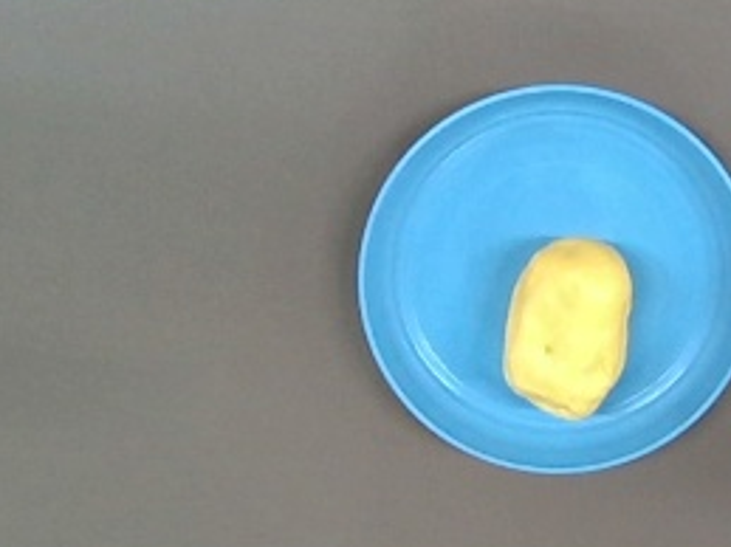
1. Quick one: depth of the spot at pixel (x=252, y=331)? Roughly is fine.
It's roughly 23 inches from the lens.
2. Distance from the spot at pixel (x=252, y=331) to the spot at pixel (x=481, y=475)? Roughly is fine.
It's about 6 inches.
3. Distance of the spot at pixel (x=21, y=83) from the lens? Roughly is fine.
Close to 23 inches.
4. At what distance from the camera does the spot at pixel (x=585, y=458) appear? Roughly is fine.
22 inches or so.
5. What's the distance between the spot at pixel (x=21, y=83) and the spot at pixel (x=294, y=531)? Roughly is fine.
Around 11 inches.
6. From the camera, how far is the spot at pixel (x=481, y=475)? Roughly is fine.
I'd say 23 inches.
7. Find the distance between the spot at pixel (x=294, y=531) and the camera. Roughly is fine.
About 24 inches.
